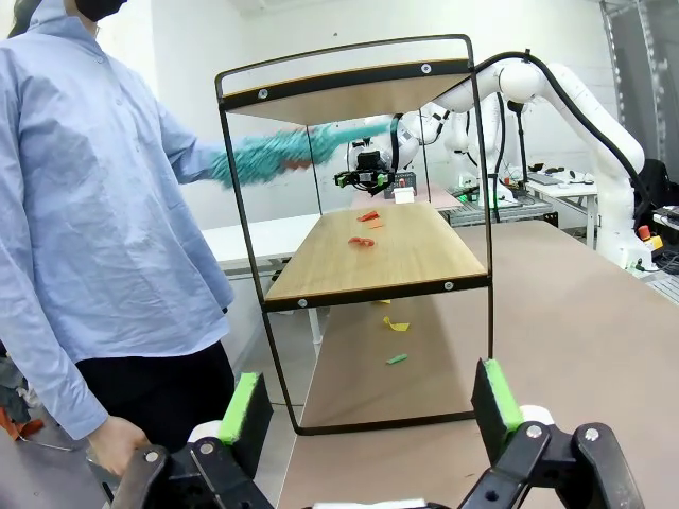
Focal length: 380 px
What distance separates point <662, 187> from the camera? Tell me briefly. Around 1.94 metres.
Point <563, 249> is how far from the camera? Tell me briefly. Looks like 0.79 metres.
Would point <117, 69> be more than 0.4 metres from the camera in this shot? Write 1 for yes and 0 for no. 1
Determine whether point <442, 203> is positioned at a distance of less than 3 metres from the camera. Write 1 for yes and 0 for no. 1
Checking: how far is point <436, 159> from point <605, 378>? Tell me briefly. About 3.05 metres apart.
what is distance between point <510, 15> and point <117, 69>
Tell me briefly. Approximately 3.86 metres.
